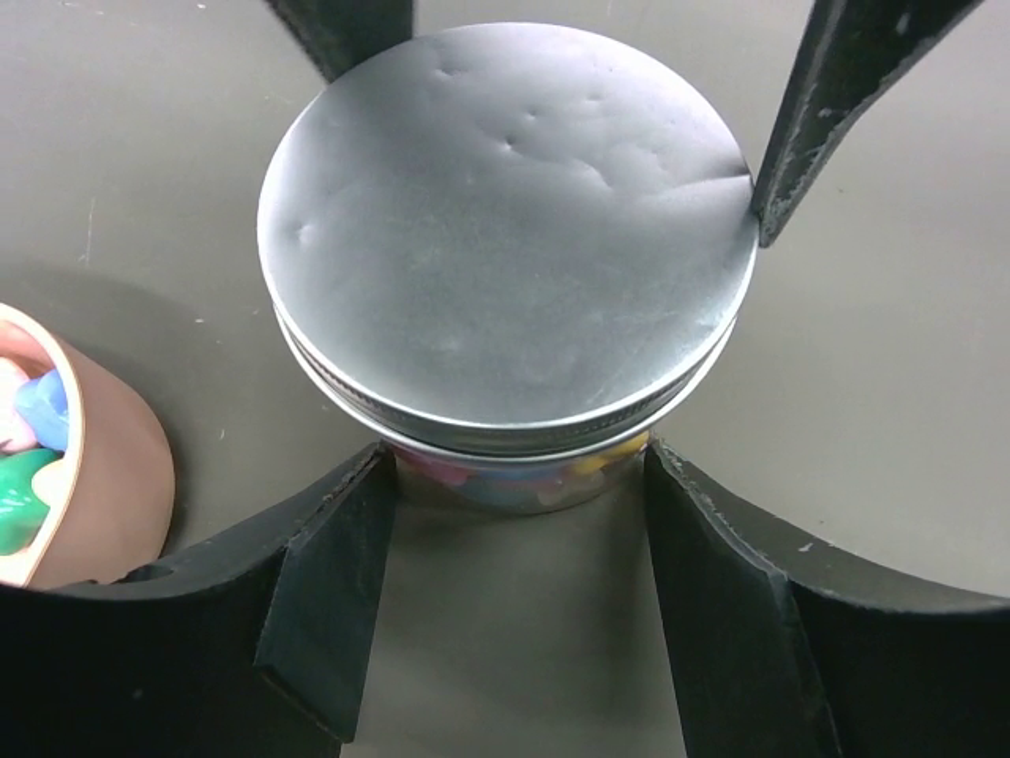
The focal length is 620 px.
Can I get the width of the silver-lidded jar near (510,228)? Round it.
approximately 8 cm
How far is the silver-lidded jar near (510,228) from me, looking through this camera? Round it.
approximately 10 cm
